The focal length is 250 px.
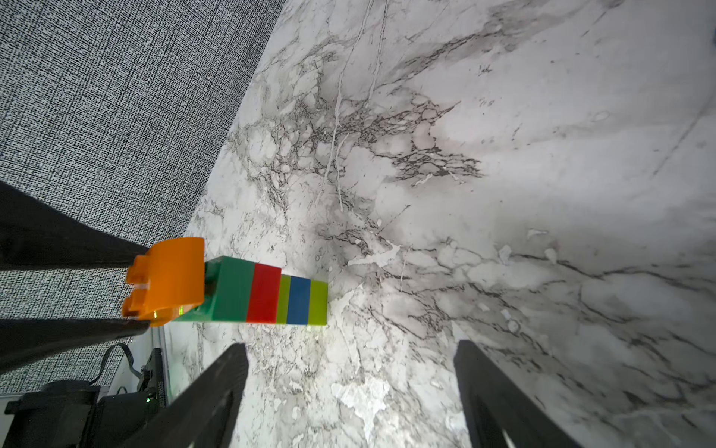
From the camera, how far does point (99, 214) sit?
525 millimetres

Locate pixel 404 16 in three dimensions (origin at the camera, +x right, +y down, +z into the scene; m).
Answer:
(0.056, -0.187, 0.251)

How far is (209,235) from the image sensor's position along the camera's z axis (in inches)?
17.71

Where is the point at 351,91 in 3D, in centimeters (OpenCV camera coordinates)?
(0.3, -12.9, 27.6)

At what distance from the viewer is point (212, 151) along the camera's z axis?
0.604 meters

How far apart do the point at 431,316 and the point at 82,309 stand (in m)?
0.781

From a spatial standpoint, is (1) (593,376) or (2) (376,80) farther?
(2) (376,80)

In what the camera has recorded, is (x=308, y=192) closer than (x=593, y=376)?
No

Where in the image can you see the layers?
[267,293]

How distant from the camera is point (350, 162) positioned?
241 mm

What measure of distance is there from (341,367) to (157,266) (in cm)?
13.1

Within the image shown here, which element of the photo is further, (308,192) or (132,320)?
(308,192)

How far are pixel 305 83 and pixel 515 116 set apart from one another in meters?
0.296

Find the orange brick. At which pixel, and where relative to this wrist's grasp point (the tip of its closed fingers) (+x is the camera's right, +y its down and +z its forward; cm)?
(166, 280), offset (-8.6, -2.3, 2.3)

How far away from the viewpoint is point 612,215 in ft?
0.356

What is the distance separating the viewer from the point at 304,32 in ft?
1.404

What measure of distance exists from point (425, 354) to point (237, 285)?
11.3cm

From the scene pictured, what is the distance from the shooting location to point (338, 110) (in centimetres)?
28.4

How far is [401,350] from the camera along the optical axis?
6.08 inches
